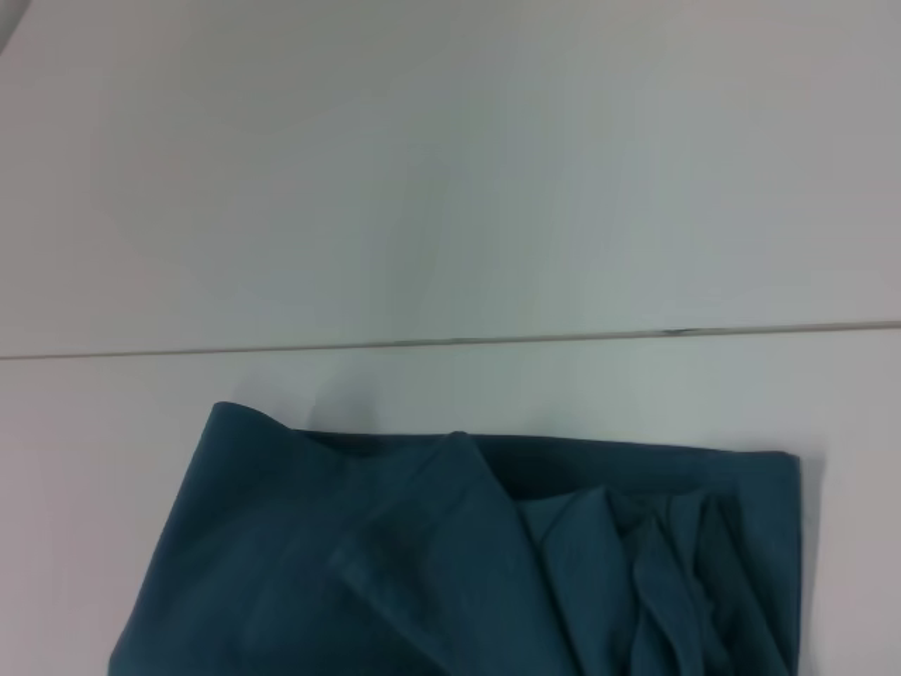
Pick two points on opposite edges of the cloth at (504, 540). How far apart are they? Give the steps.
Actual size ≈ 25.1 cm
Opposite edges: (161, 540), (800, 540)
Size in the image = 800 − 161 = 639 px
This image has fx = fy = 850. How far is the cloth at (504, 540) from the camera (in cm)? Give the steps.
Distance from the camera = focal length × actual size ÷ size in the image = 850 × 25.1 ÷ 639 = 33.4 cm
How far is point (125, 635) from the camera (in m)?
0.327
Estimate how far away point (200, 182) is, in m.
0.603
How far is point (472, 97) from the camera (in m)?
0.525
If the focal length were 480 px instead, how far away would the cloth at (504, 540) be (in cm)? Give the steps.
Distance from the camera = focal length × actual size ÷ size in the image = 480 × 25.1 ÷ 639 = 18.9 cm
